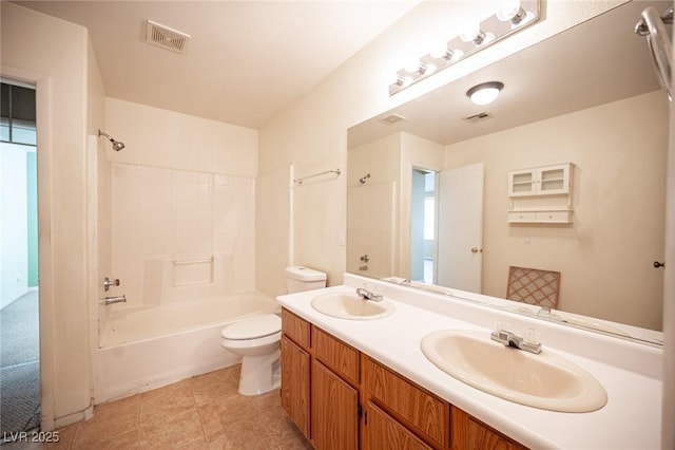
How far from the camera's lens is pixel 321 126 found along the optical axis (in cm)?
219

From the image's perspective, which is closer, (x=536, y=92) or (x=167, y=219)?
(x=536, y=92)

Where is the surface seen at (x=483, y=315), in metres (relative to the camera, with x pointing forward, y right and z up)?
(1.11, 0.63, -0.39)

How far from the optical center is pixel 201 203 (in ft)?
9.94

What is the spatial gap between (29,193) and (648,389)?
6589 mm

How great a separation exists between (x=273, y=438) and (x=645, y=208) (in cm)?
200

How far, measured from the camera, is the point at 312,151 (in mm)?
2287

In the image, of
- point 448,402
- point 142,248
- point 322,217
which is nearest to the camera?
point 448,402

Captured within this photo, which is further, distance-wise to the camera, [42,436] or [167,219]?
[167,219]

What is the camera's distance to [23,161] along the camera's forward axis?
12.8 ft

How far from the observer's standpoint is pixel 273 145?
2.97 metres

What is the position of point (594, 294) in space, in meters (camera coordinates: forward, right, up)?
(0.91, 0.91, -0.24)

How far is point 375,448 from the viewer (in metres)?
0.94

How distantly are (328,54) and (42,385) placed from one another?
2.78 m

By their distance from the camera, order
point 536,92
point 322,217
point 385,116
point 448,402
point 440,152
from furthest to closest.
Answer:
point 322,217
point 385,116
point 440,152
point 536,92
point 448,402

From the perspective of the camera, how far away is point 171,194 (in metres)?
2.85

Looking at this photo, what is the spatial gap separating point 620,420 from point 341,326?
2.73 feet

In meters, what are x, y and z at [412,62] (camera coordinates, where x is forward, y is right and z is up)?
(1.46, 0.43, 0.91)

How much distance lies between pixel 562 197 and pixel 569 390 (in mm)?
645

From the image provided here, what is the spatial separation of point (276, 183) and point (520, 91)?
2.31 metres

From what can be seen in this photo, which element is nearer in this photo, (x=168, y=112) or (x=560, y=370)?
(x=560, y=370)

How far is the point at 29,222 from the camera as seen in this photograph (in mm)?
4023

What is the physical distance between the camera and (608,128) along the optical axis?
88cm
